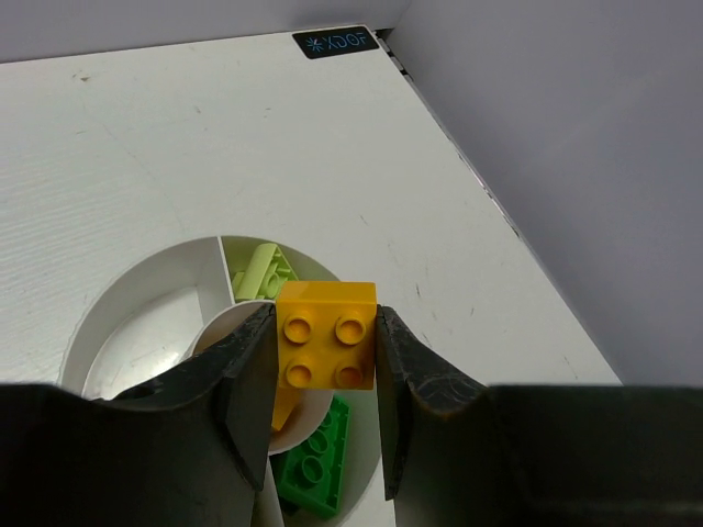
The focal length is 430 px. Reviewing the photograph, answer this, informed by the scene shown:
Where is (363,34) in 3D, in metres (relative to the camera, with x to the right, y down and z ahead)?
(0.023, -0.269, 0.494)

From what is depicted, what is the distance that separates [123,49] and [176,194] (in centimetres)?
13.9

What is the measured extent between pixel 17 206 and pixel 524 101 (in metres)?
0.472

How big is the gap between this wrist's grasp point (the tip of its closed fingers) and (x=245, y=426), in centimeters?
6.1

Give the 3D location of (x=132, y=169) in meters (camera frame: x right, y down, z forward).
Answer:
(-0.151, -0.070, 0.307)

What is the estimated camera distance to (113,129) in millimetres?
313

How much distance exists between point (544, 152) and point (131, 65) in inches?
16.30

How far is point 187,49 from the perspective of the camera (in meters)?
0.371

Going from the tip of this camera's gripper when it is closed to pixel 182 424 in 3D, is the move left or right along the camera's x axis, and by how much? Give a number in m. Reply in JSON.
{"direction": "left", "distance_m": 0.016}

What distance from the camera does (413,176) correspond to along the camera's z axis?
0.437 meters

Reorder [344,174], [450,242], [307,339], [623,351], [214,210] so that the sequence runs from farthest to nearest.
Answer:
[623,351]
[450,242]
[344,174]
[214,210]
[307,339]

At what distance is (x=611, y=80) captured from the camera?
404 millimetres

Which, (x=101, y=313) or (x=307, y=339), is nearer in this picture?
(x=307, y=339)

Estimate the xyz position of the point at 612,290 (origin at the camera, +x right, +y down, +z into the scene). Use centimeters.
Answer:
(29.7, 2.5, 47.2)

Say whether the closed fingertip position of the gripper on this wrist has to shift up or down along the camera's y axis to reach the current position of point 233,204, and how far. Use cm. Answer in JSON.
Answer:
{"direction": "up", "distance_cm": 6.5}

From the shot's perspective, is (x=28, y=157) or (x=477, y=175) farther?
(x=477, y=175)

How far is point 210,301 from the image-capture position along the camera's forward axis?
24.0 cm

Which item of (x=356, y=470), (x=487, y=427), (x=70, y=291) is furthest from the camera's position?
(x=70, y=291)

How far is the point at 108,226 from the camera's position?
284mm

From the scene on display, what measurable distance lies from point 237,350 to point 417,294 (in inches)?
11.55

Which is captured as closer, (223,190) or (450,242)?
(223,190)

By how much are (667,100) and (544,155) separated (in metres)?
0.118

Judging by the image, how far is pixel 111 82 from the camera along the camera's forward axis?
0.326 m

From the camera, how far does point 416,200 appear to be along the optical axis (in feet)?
1.393

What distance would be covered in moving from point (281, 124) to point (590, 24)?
30.3cm

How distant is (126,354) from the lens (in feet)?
0.808

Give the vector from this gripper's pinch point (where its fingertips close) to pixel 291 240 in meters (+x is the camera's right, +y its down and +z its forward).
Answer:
(-0.036, -0.038, 0.193)
